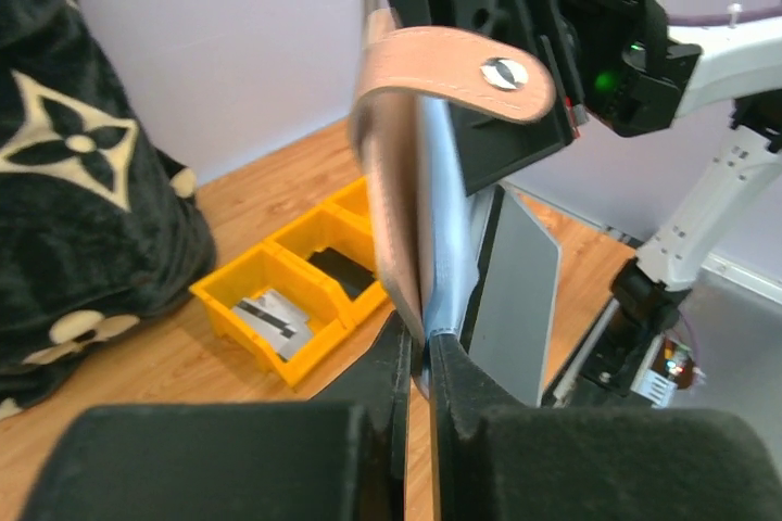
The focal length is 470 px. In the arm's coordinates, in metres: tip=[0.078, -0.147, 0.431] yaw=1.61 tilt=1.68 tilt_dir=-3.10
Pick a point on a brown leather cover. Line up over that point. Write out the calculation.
Brown leather cover: at (423, 60)
Going straight down, the gripper lands at: (424, 323)
Gap right in the picture ≈ -0.005 m
Gap up in the picture ≈ 0.019 m
Picture right, in the arm's axes = (cos(yaw), sin(yaw)) = (cos(1.61), sin(1.61)) = (-0.039, 0.999)
Picture up, in the arm's axes = (-sin(yaw), cos(yaw)) = (-0.999, -0.039)
Move = gap right · picture right + gap up · picture up = -0.005 · (-0.039, 0.999) + 0.019 · (-0.999, -0.039) = (-0.019, -0.006) m
New position = tip + move = (0.078, -0.147) + (-0.019, -0.006) = (0.059, -0.153) m
Distance to move = √((-0.019)² + (-0.006)²) = 0.01992 m
Lined up already (within 0.02 m)? 0.01992 < 0.02, so yes
